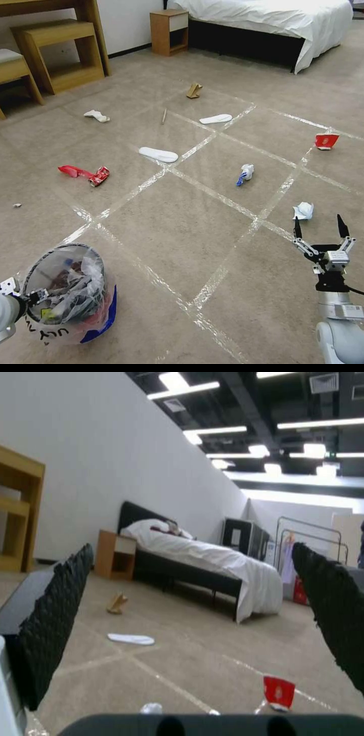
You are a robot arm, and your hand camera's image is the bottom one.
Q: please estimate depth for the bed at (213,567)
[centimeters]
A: Roughly 272 cm.
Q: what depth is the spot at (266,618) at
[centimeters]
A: I'd say 309 cm.
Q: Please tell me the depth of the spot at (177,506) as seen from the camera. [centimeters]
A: About 482 cm from the camera.
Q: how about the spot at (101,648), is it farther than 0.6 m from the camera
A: Yes
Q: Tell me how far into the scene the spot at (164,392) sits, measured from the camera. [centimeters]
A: Somewhere near 660 cm.
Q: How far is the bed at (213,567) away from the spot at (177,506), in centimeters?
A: I get 229 cm.
